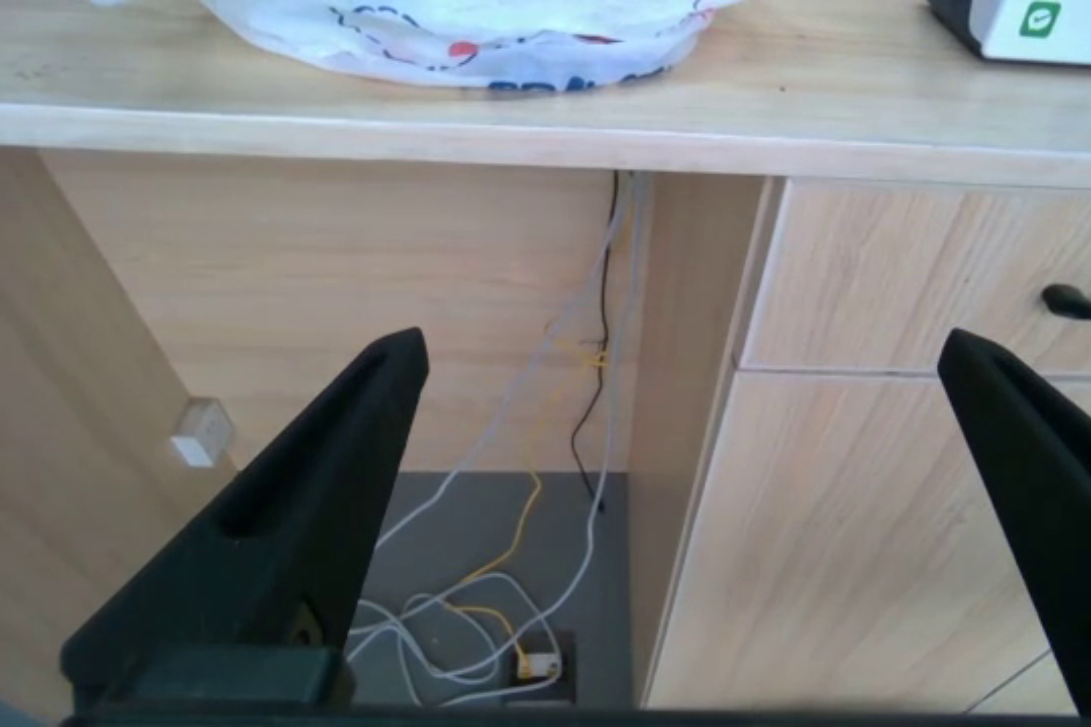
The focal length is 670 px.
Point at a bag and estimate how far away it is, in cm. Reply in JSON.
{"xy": [489, 43], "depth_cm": 29.1}
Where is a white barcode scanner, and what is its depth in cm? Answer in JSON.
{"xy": [1047, 31], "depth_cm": 34.1}
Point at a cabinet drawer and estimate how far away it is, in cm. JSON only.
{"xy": [904, 263], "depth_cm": 34.7}
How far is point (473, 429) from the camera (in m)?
1.156
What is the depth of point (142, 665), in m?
0.063
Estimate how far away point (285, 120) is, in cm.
27.9
